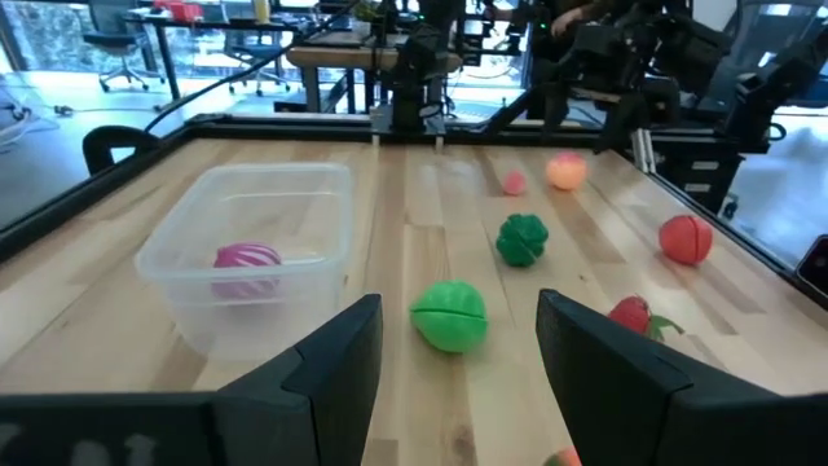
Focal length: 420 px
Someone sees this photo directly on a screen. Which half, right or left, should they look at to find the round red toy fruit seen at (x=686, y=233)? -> right
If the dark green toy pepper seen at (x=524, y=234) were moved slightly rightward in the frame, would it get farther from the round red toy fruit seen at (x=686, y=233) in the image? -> no
